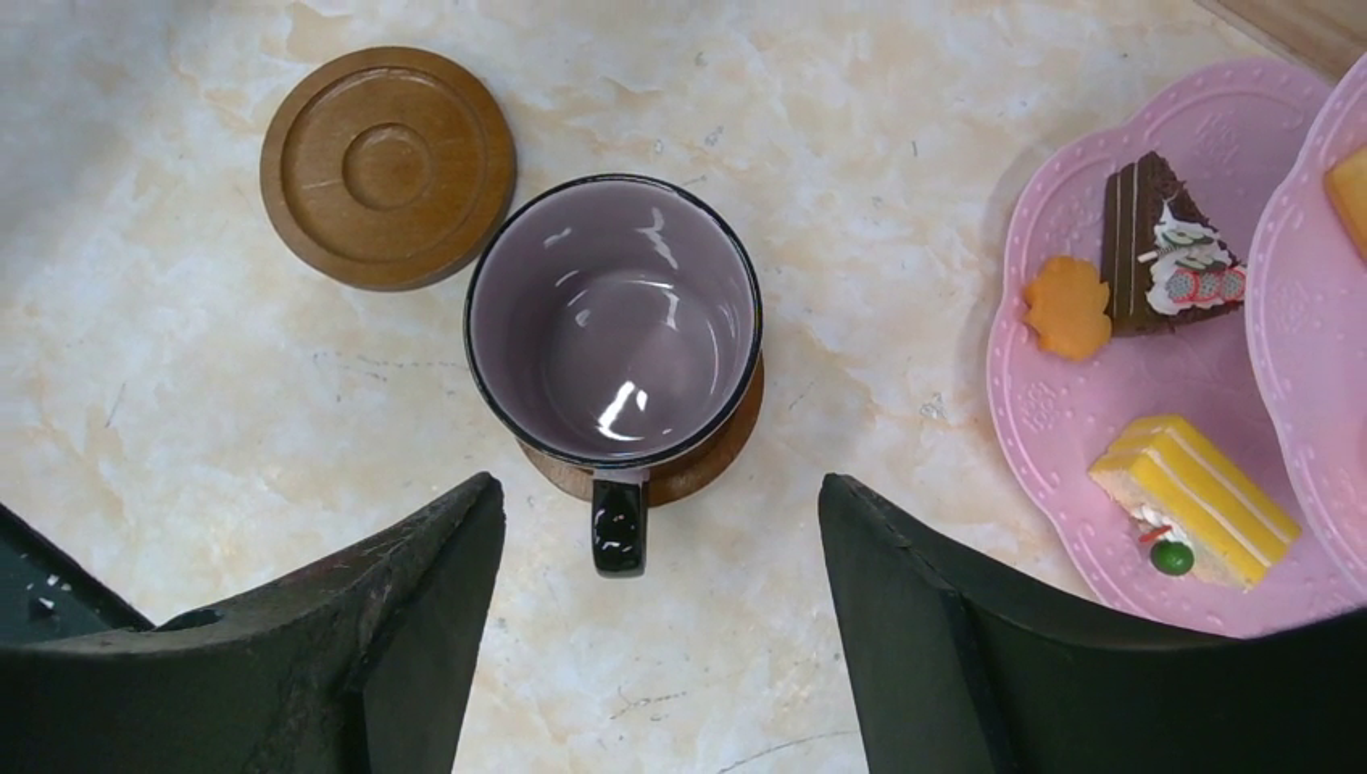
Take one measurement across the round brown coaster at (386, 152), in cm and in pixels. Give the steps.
Physical size ≈ 10.8 cm
Edges: (334, 277), (443, 58)
Apparent size = √((443 − 334)² + (277 − 58)²) = 245 px
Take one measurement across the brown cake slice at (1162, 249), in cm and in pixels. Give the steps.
Physical size ≈ 6.8 cm
Edges: (1137, 162), (1184, 323)
Apparent size = √((1184 − 1137)² + (323 − 162)²) = 168 px
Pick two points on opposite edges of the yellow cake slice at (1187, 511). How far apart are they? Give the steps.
Physical size ≈ 4.3 cm
Edges: (1153, 547), (1232, 464)
Apparent size = √((1232 − 1153)² + (547 − 464)²) = 115 px
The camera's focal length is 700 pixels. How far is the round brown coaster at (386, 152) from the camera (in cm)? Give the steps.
Depth = focal length × physical size / apparent size = 700 × 10.8 / 245 = 30.9 cm
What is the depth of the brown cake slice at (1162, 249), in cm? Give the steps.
Depth = focal length × physical size / apparent size = 700 × 6.8 / 168 = 28.3 cm
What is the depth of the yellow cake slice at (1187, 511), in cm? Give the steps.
Depth = focal length × physical size / apparent size = 700 × 4.3 / 115 = 26.2 cm
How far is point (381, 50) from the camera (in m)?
0.307
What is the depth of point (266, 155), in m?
0.299
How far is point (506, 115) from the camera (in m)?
0.314
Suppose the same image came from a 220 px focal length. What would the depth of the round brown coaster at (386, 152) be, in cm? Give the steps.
Depth = focal length × physical size / apparent size = 220 × 10.8 / 245 = 9.7 cm
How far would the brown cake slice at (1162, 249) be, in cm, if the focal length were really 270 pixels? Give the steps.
Depth = focal length × physical size / apparent size = 270 × 6.8 / 168 = 10.9 cm
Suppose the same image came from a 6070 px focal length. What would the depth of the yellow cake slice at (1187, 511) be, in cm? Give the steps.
Depth = focal length × physical size / apparent size = 6070 × 4.3 / 115 = 227.0 cm
